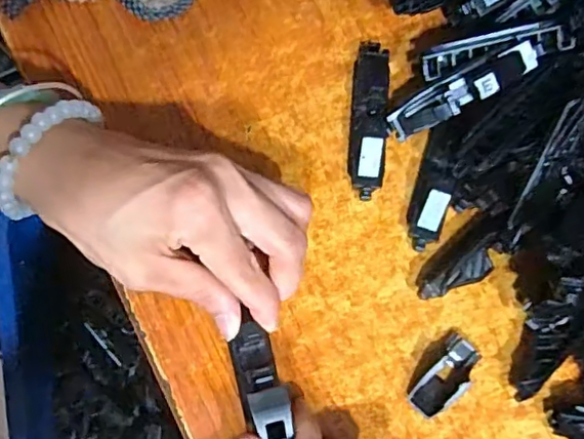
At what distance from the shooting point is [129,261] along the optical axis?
0.777 feet

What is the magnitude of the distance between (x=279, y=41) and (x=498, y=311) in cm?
18.4

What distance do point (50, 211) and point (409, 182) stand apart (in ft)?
0.581

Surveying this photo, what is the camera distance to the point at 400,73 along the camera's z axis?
324 millimetres

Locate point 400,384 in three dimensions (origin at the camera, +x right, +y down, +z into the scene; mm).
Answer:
(53, 81, 287)

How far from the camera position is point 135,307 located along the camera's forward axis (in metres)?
0.281

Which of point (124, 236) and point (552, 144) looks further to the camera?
point (552, 144)

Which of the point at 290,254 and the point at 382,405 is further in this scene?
the point at 382,405

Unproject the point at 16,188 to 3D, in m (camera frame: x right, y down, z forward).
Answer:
(-0.110, -0.012, 0.233)

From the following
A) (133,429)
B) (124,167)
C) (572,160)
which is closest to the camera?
(124,167)

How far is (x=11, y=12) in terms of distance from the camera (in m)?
0.293

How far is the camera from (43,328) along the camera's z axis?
602 mm

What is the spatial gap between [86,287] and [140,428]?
162 millimetres

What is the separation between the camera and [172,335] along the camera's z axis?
0.280 m

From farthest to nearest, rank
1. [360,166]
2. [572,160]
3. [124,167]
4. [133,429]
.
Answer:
[133,429] > [360,166] > [572,160] > [124,167]

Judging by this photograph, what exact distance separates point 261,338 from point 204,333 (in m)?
0.029

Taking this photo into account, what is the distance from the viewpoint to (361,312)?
0.292 metres

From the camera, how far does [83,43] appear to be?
30.5 cm

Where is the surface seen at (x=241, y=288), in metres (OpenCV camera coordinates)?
(-0.022, 0.029, 0.249)

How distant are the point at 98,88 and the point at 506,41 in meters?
0.208

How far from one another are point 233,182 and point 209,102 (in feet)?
0.276

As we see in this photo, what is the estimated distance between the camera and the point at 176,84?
30.4 cm

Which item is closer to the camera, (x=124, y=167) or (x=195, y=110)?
(x=124, y=167)
